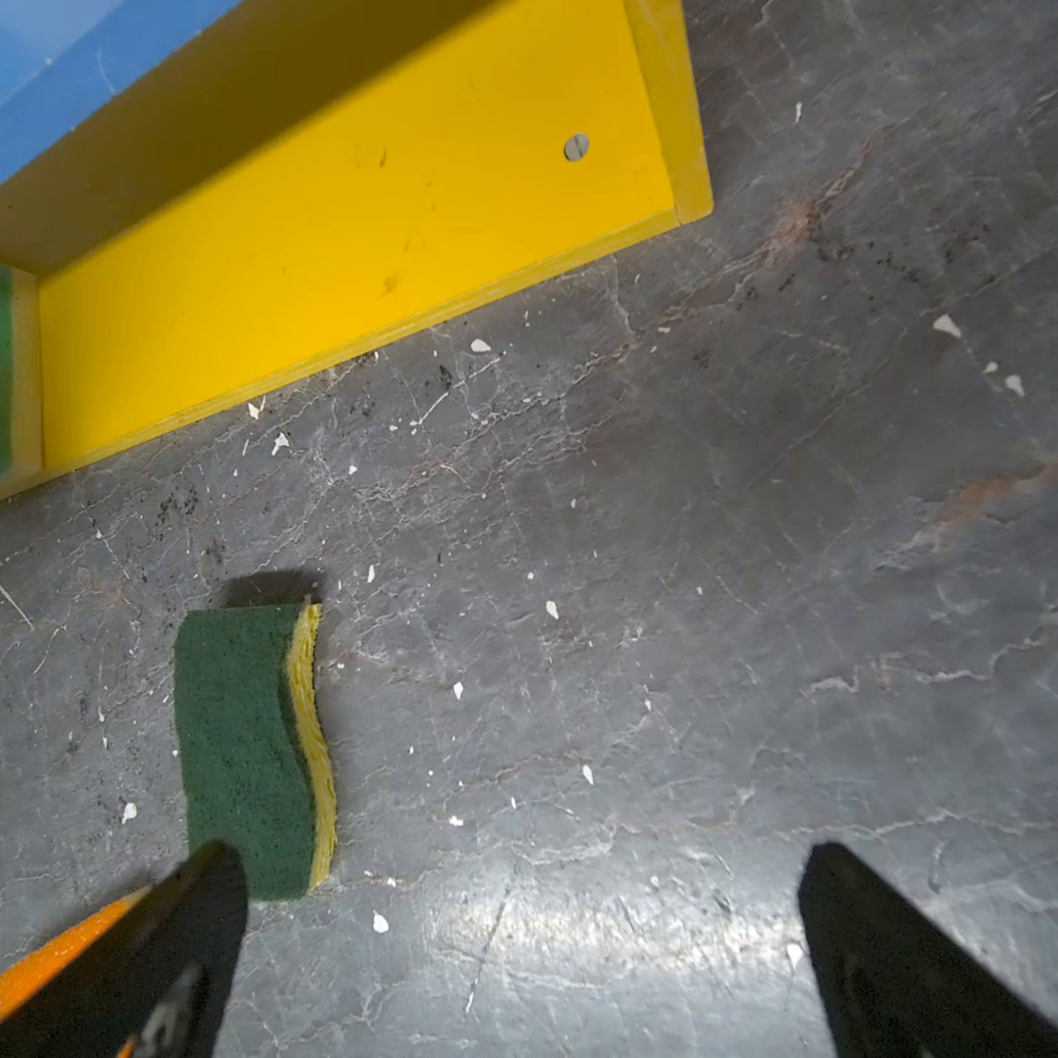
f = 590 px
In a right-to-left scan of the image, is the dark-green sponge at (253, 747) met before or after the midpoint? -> after
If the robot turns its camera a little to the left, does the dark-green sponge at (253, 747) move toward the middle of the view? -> yes
